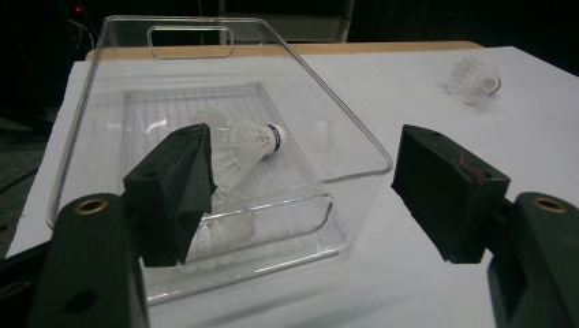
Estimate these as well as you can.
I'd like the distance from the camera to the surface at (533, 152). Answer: The surface at (533, 152) sits about 334 mm away.
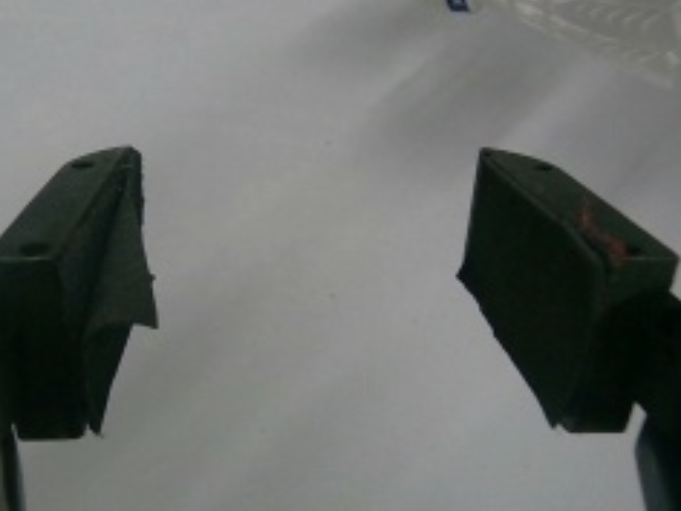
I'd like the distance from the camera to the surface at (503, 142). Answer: The surface at (503, 142) sits about 236 mm away.
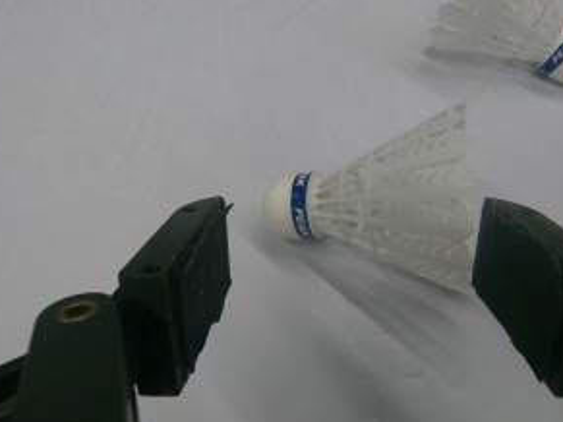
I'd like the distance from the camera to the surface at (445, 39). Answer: The surface at (445, 39) sits about 206 mm away.
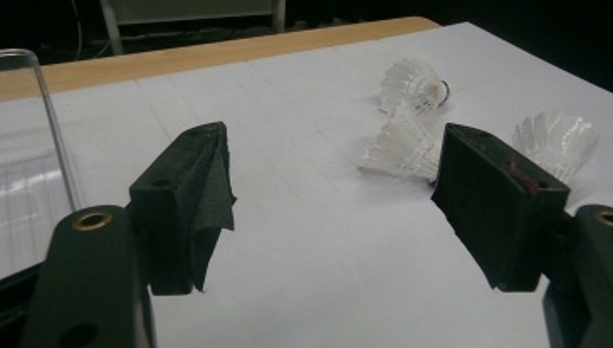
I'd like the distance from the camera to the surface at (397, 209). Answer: The surface at (397, 209) sits about 268 mm away.
